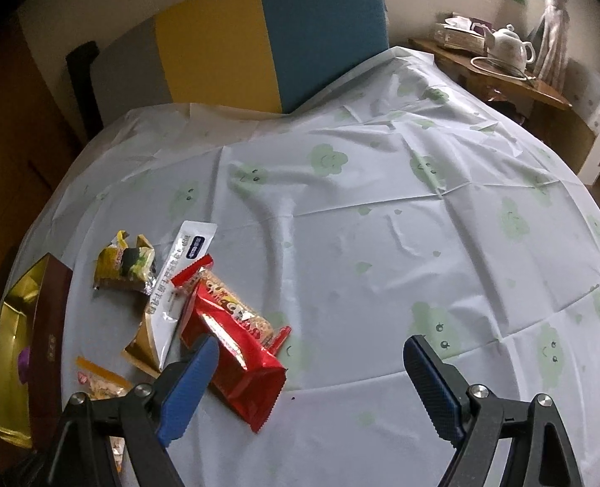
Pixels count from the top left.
Q1. Camera distance of the red foil snack bag located at (x=237, y=357) in cm?
A1. Around 16.0 cm

Q2. Camera distance of the spot at (x=357, y=250) in cm?
A2. Around 23.2 cm

Q3. Camera distance of the spot at (x=286, y=315) in cm?
A3. Around 20.6 cm

